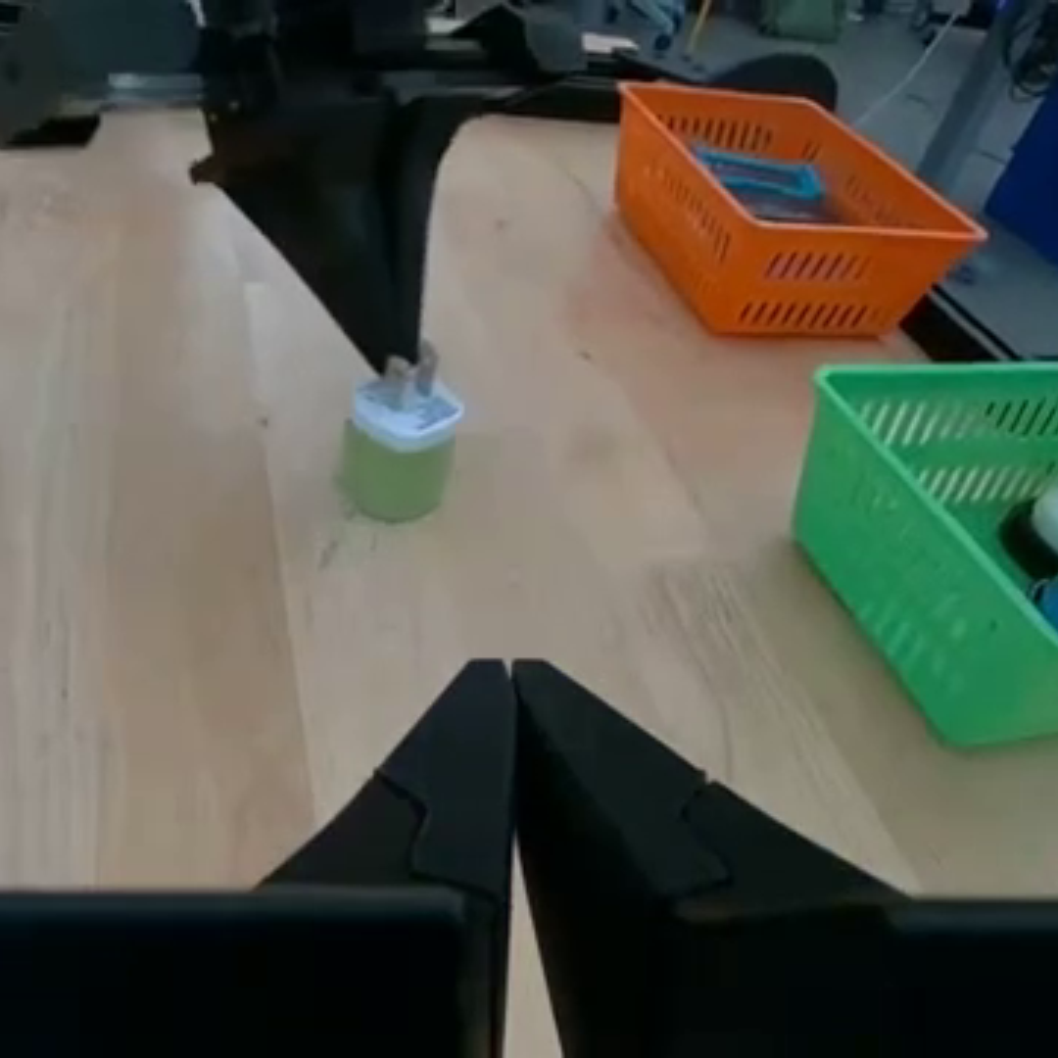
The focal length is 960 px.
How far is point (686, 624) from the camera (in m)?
0.280
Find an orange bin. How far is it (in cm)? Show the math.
Position in the image: (771, 277)
Opposite edges: (617, 205), (975, 225)
Apparent span = sqrt((975 - 617)^2 + (225 - 205)^2) = 359 px
Physical span: about 15.7 cm
Distance from the camera = focal length * physical span / apparent span = 960 * 15.7 / 359 = 42.0 cm
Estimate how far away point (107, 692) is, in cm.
23.4
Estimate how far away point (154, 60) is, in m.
0.209
